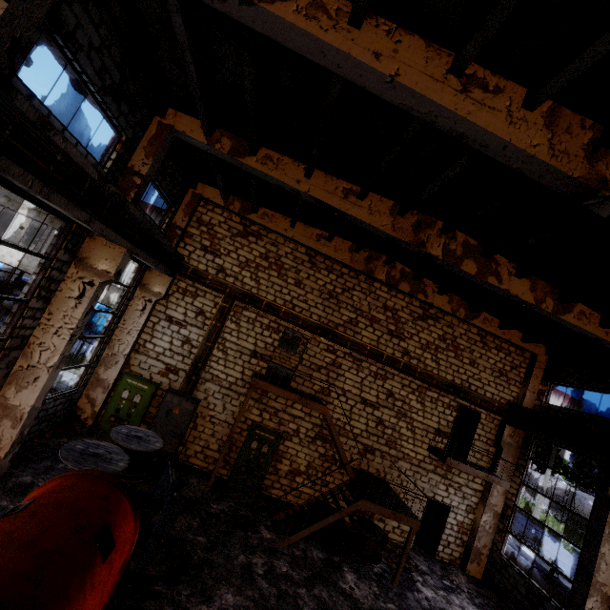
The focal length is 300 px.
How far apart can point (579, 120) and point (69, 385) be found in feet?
68.7

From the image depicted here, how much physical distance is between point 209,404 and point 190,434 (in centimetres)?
128

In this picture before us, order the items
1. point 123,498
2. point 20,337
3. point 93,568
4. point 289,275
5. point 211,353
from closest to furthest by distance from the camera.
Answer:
point 93,568, point 123,498, point 20,337, point 211,353, point 289,275

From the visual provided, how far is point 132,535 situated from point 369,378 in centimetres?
998

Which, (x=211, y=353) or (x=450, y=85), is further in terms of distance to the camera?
(x=211, y=353)

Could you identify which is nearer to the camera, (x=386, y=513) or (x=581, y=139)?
(x=581, y=139)

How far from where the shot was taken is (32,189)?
4.74m

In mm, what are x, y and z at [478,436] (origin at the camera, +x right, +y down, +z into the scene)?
(8020, 6042, 14062)

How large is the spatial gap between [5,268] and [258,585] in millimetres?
45631

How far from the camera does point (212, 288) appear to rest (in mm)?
12805

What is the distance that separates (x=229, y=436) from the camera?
1121 centimetres

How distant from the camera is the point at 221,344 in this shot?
12.7 metres

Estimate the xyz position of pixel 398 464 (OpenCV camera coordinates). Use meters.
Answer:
(4.12, 7.01, 13.39)

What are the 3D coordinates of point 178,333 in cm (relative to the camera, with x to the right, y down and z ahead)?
(-519, 116, 1253)

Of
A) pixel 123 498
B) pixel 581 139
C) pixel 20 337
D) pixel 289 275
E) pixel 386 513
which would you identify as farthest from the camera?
pixel 289 275

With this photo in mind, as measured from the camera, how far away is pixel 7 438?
7289 mm

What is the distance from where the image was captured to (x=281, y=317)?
43.1ft

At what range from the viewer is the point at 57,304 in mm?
7711

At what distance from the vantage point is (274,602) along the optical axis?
7.49m

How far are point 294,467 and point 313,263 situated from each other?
872cm

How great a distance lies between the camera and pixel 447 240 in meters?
9.48

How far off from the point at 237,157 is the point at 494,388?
14.7m

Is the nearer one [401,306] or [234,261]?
[234,261]
